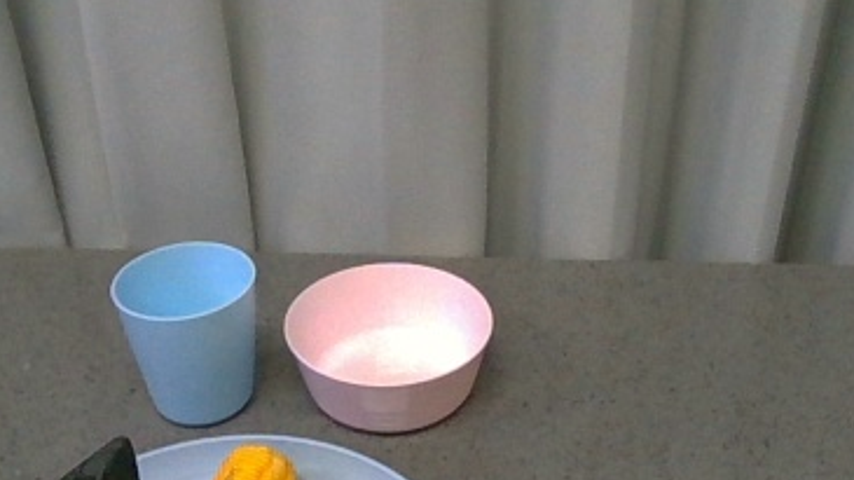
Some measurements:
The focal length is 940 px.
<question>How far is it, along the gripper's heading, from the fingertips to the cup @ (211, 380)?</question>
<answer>The cup @ (211, 380) is 32.8 centimetres ahead.</answer>
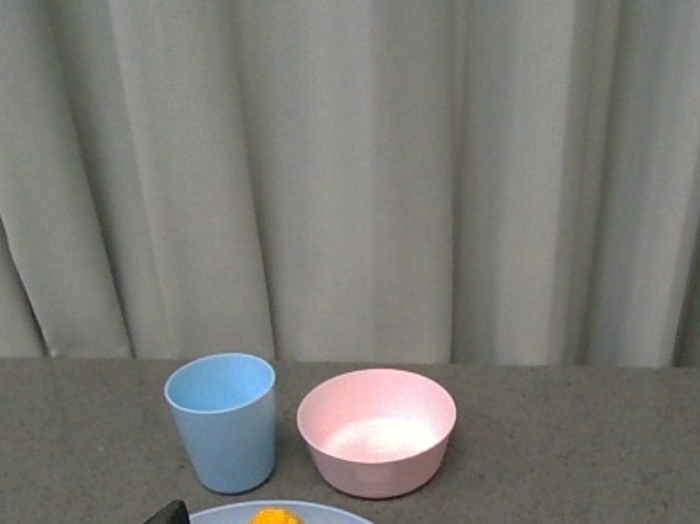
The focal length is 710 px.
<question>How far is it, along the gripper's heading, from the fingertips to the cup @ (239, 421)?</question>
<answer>The cup @ (239, 421) is 32.3 centimetres ahead.</answer>
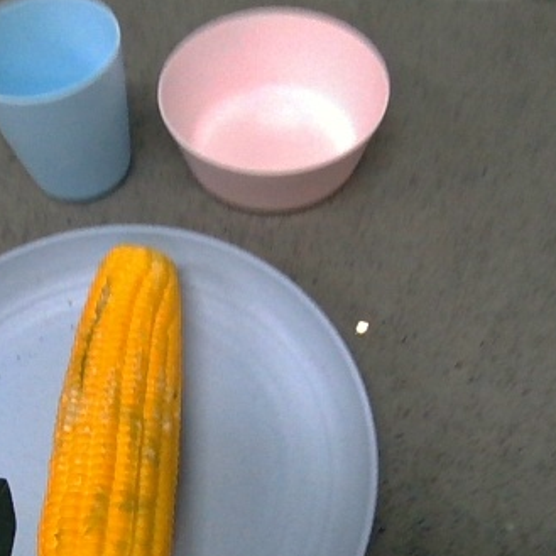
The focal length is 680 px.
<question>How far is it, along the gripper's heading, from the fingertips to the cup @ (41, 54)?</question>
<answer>The cup @ (41, 54) is 30.1 centimetres ahead.</answer>
